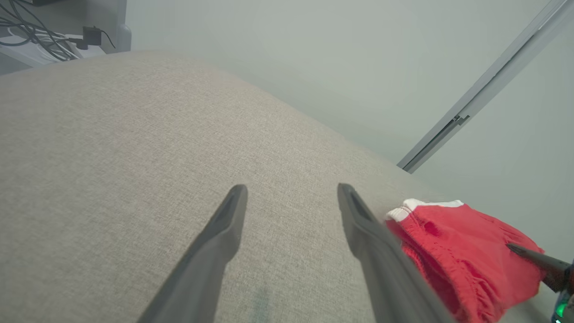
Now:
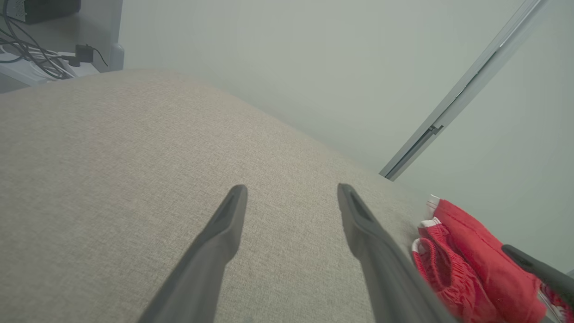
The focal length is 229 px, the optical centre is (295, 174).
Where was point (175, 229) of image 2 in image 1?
[180, 237]
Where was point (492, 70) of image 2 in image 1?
[528, 55]
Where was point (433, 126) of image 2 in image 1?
[458, 115]
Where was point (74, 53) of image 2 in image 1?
[81, 36]
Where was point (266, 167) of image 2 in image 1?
[282, 161]
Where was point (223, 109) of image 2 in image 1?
[234, 95]
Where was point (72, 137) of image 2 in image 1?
[66, 127]
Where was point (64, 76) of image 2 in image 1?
[71, 58]
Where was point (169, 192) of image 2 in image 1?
[174, 191]
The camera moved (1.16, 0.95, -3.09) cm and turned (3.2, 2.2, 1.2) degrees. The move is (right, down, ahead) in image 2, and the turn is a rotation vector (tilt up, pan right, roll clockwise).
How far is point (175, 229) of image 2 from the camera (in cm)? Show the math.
Match in image 1: (180, 237)
Lens distortion: small
Without the rotation = (180, 237) rotated by (-3.2, -2.2, -1.2) degrees = (168, 255)
Parallax in y = 255 − 229 = 26 px
Pixels from centre = 255 − 174 = 81 px
Depth = (focal length × move down − pixels from centre × move ahead) ÷ parallax = (229 × 0.95 − 81 × (-3.09)) ÷ 26 = (217.55 − (-250.29)) ÷ 26 = 467.84 ÷ 26 = 18.0 cm
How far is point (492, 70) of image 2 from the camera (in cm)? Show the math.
Match in image 1: (528, 55)
Lens distortion: too large to triangulate
Depth ≈ 63.1 cm
